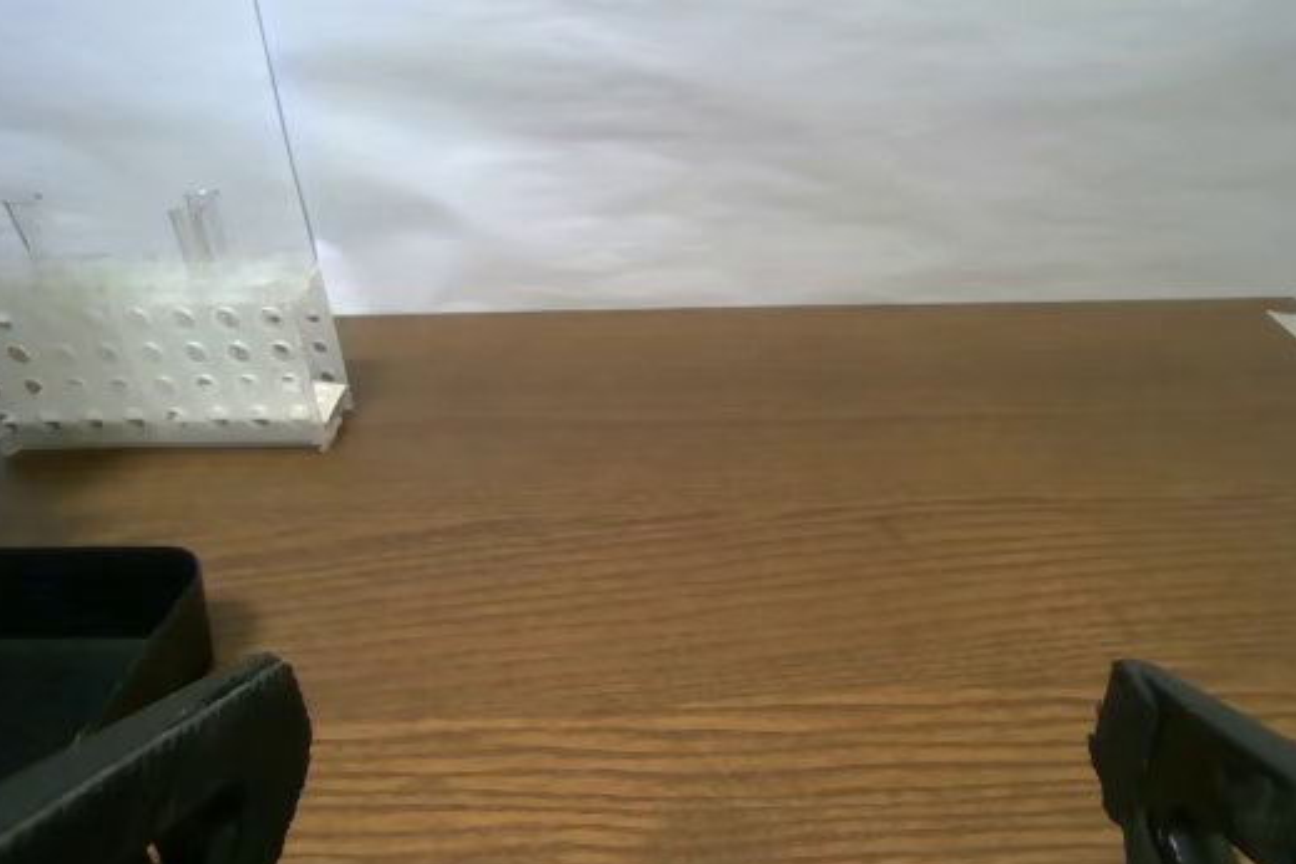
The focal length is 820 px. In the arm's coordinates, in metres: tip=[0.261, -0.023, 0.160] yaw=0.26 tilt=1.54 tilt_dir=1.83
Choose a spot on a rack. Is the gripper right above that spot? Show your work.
Rack: pixel (153, 370)
Where the gripper would land: below the image
Offset right in the image ≈ -0.294 m
Offset up in the image ≈ 0.320 m
Image right, in the arm's axes = (cos(yaw), sin(yaw)) = (cos(0.26), sin(0.26)) = (0.966, 0.257)
Image up, in the arm's axes = (-sin(yaw), cos(yaw)) = (-0.257, 0.966)
Move = offset right × image right + offset up × image up = -0.294 × (0.966, 0.257) + 0.320 × (-0.257, 0.966) = (-0.366, 0.234) m
Target = tip + move = (0.261, -0.023) + (-0.366, 0.234) = (-0.105, 0.211) m
Length of the move = √((-0.366)² + 0.234²) = 0.434 m
Lined up (within 0.02 m)? 0.434 ≥ 0.02, so no
